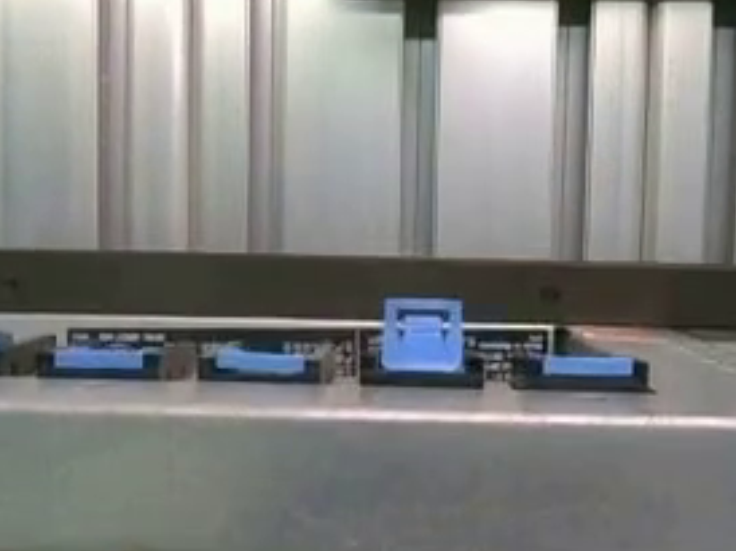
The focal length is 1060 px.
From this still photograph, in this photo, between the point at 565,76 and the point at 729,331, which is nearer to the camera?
the point at 729,331

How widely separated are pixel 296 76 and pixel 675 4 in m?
0.10

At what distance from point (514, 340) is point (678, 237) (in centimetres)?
5.4

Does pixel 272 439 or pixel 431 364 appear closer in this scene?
pixel 272 439

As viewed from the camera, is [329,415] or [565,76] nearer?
[329,415]

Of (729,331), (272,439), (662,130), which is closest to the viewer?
(272,439)

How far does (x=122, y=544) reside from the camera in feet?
0.36

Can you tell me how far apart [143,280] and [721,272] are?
0.470 ft

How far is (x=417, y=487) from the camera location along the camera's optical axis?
0.360ft

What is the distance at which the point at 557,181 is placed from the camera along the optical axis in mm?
277

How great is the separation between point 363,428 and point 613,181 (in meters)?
0.18

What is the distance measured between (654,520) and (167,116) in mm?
203

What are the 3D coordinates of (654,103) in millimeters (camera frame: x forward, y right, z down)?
(276, 75, -44)

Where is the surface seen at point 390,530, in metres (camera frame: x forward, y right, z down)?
(0.110, 0.002, 0.027)

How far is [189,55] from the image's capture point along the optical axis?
28.2cm

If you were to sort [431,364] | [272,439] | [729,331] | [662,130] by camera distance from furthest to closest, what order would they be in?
1. [662,130]
2. [729,331]
3. [431,364]
4. [272,439]

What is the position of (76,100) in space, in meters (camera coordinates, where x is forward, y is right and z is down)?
(0.283, -0.076, -0.045)

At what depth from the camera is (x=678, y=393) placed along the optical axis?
129 millimetres

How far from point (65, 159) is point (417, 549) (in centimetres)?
20.2

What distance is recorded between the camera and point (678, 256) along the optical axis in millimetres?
275

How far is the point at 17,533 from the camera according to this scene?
4.40 inches

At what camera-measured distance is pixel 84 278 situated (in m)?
0.27

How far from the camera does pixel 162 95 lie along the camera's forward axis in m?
0.28
